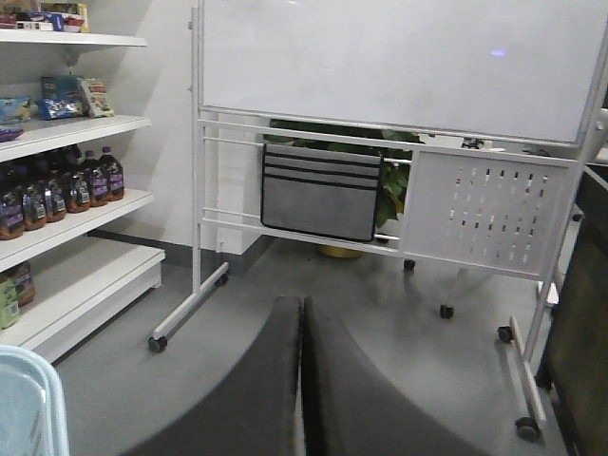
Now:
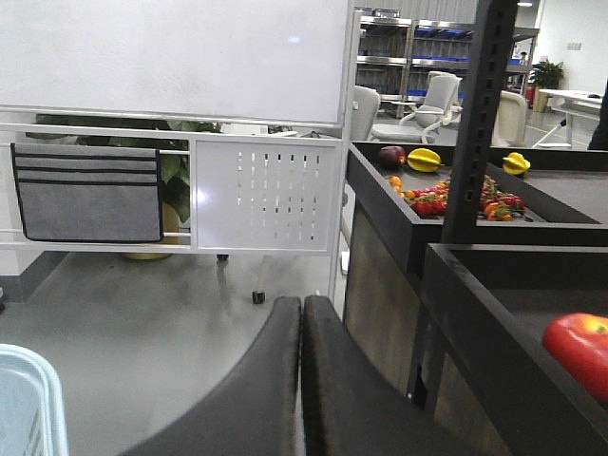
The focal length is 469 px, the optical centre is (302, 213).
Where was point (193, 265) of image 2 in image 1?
[380, 269]
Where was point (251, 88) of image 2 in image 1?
[483, 104]
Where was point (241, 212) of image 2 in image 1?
[453, 224]
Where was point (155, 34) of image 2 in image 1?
[399, 52]
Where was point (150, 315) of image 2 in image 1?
[343, 309]
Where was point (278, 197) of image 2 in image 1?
[494, 213]
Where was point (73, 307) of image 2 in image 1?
[279, 288]
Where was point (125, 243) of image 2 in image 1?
[340, 239]
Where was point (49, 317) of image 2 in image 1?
[261, 294]
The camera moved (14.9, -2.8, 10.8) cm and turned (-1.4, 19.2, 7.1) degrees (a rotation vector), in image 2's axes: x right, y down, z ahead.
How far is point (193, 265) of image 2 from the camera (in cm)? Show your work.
In image 1: (380, 269)
Lens distortion: small
With the camera's turn undone = (380, 269) rotated by (1.4, -19.2, -7.1) degrees = (227, 257)
Shift in x = 227 - 193 = 34 px
Pixels from centre = 227 - 302 = -75 px
Depth = (focal length * move right - pixels from centre * move ahead) / shift = (469 * 14.9 - (-75) * 10.8) / 34 = (6988.1 - (-810)) / 34 = 7798.1 / 34 = 229.4 cm
